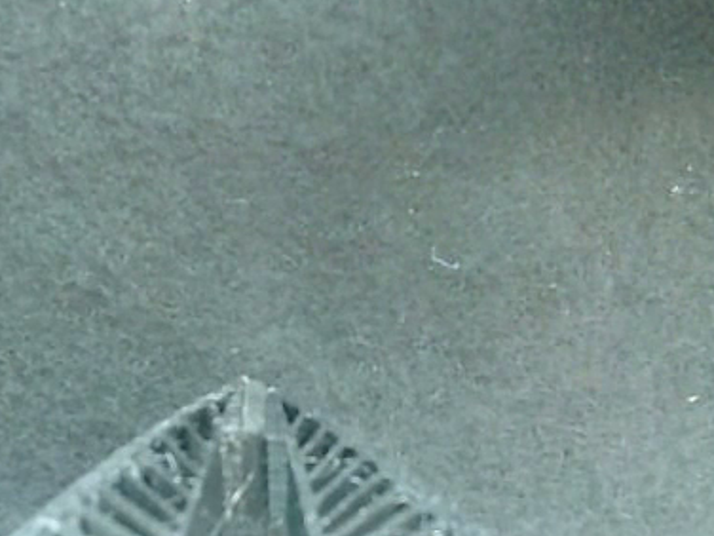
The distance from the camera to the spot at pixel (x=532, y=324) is 15 cm.
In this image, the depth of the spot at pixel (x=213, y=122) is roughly 15 cm.
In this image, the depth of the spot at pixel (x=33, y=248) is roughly 15 cm.
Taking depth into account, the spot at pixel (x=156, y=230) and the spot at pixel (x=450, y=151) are 5 cm apart.
